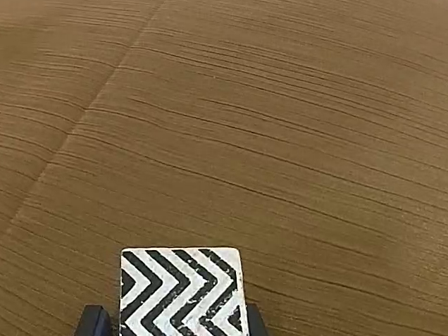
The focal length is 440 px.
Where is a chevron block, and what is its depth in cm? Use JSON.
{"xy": [182, 310], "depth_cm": 10.3}
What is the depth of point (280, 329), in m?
0.135
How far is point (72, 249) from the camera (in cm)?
15.5
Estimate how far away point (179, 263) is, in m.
0.111
